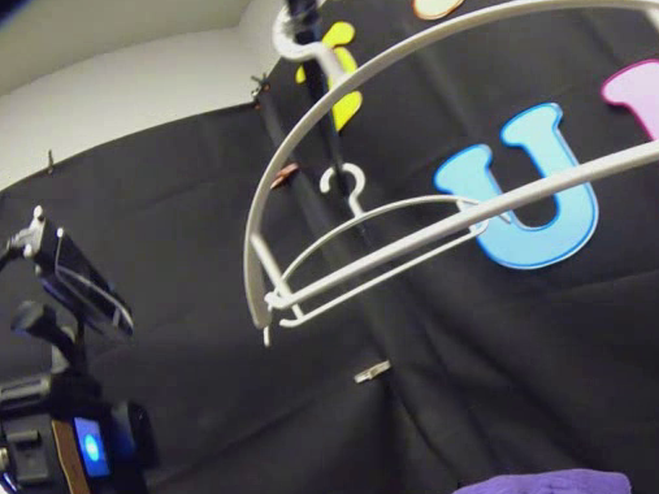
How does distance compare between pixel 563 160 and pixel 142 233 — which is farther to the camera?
pixel 142 233

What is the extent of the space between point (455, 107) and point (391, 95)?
178mm

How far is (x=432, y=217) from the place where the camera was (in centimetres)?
83.6

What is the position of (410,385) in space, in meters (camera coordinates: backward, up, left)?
(-0.911, -0.366, -0.181)

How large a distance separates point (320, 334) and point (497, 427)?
494mm

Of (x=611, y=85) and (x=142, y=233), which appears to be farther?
(x=142, y=233)

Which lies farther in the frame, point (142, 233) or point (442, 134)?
point (142, 233)

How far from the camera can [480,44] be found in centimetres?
63.1

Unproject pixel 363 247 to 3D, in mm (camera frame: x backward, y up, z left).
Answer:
(-1085, -2, -87)

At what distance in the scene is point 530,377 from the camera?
0.696m

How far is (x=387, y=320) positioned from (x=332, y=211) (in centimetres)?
37.5

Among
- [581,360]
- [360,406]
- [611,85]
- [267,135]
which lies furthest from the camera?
[267,135]

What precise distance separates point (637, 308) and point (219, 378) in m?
0.870

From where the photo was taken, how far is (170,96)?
4.870ft

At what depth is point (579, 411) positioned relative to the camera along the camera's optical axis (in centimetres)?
61.3

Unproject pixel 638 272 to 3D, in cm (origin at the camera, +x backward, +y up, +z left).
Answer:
(-48.6, -2.0, -44.3)

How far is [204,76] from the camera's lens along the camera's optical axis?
1.561 meters

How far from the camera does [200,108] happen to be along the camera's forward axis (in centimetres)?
145.0

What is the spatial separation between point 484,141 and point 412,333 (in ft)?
1.726

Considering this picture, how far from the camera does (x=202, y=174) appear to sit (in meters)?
1.224

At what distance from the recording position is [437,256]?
0.835 metres

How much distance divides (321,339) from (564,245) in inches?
24.58

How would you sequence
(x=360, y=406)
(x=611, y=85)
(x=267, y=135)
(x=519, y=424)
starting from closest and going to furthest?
(x=611, y=85) < (x=519, y=424) < (x=360, y=406) < (x=267, y=135)
